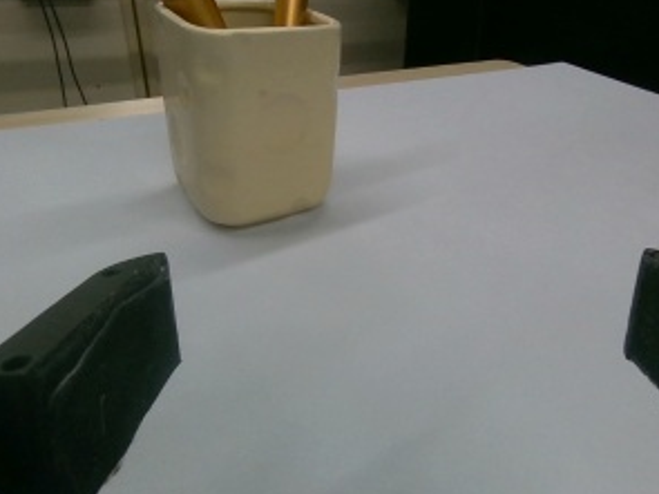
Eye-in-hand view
Tell me if the surface at (452, 336) is beyond 30 cm from the camera.
A) No
B) Yes
A

Tell me if the surface at (653, 450) is beyond 30 cm from the camera.
A) No
B) Yes
A

Tell me if the surface at (349, 59) is beyond 300 cm from the camera.
A) No
B) Yes
A

Tell me if the surface at (400, 454) is beyond 7 cm from the camera.
A) Yes
B) No
A

Tell me if the surface at (251, 405) is beyond 10 cm from the camera.
A) No
B) Yes
B

